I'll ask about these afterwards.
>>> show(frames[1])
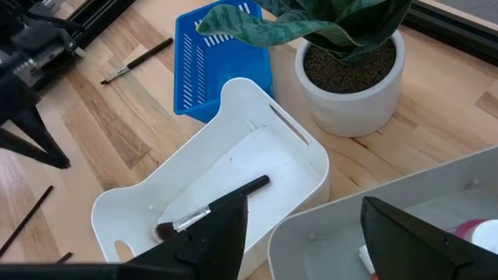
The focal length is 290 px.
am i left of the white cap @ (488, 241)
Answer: Yes.
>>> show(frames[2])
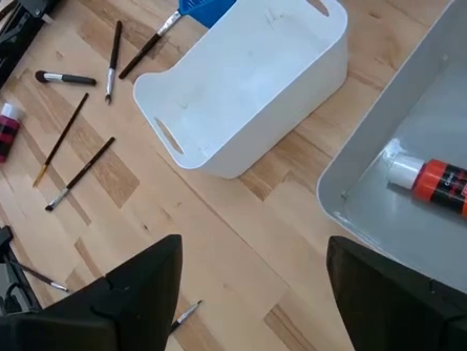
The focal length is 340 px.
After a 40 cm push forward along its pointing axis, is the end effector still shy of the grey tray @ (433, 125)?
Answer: No.
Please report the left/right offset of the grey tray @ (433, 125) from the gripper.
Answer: 17.8 cm right.
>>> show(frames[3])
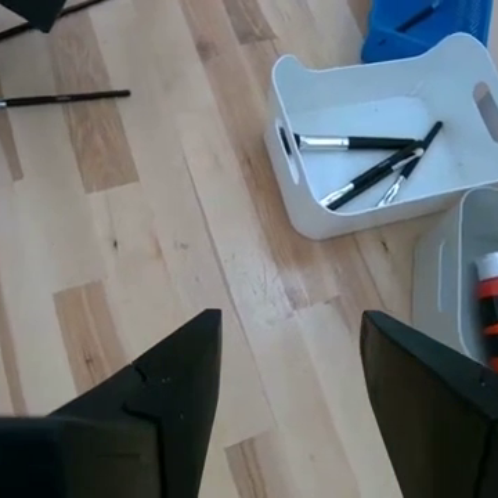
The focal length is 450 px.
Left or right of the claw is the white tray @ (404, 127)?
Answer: Right.
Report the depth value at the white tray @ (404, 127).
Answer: Around 43.8 cm.
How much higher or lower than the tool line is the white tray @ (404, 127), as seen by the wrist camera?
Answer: 1.5 cm up.
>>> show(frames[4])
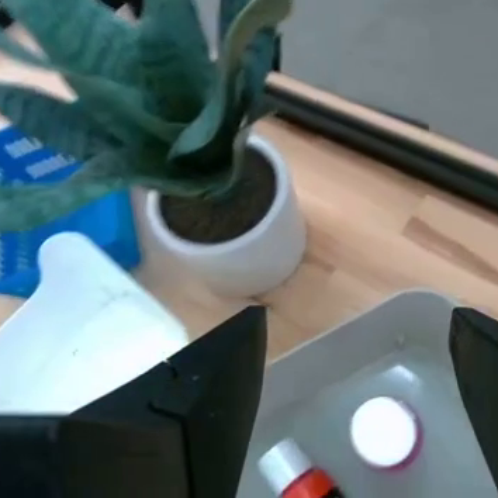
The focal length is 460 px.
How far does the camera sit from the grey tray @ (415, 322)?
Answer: Around 26.6 cm.
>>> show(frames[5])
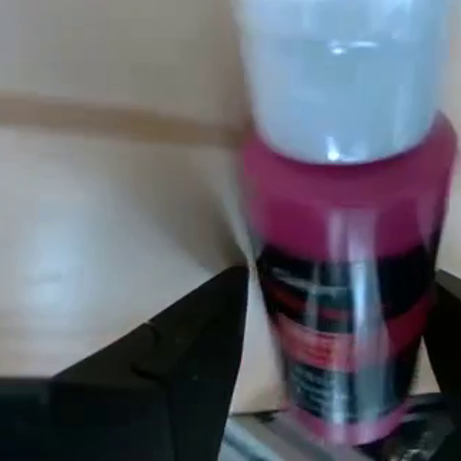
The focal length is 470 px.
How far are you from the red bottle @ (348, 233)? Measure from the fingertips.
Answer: Around 4.0 cm.
